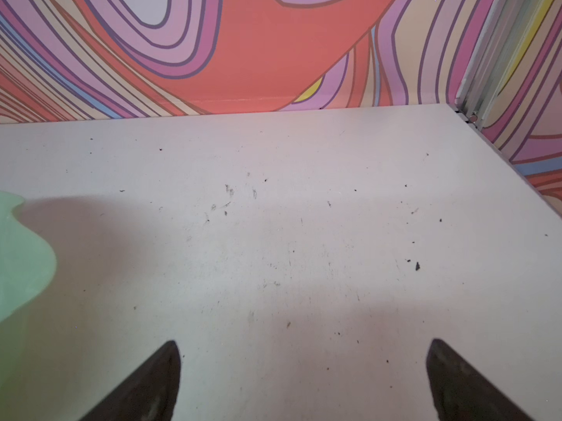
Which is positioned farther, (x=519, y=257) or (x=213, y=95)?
(x=213, y=95)

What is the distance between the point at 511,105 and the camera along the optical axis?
0.330 meters

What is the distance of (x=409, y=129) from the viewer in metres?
0.323

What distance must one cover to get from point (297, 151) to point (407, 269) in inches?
6.85

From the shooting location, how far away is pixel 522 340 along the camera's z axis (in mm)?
155

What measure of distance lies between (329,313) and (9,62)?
0.519 metres

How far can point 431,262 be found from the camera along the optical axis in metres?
0.197

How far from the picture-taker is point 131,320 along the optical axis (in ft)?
0.611

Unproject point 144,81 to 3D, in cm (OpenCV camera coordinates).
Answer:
(-19.7, -17.7, 39.5)

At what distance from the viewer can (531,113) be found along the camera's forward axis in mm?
302

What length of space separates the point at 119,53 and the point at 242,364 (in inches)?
16.08

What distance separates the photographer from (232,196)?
263mm

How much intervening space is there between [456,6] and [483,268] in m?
0.329

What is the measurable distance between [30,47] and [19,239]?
35.5 centimetres

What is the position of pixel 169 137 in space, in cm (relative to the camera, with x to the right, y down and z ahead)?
(-14.3, -8.9, 34.7)

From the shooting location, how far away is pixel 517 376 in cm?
14.4

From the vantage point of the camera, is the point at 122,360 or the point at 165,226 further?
the point at 165,226

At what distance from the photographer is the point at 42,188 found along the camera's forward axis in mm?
293

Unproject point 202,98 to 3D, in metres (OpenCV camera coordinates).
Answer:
(-0.118, -0.162, 0.407)

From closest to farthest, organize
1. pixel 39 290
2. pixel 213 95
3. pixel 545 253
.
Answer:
1. pixel 39 290
2. pixel 545 253
3. pixel 213 95

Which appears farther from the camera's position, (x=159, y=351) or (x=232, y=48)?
(x=232, y=48)

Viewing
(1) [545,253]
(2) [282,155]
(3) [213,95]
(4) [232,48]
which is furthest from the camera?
(3) [213,95]

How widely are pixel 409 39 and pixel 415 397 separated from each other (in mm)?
394
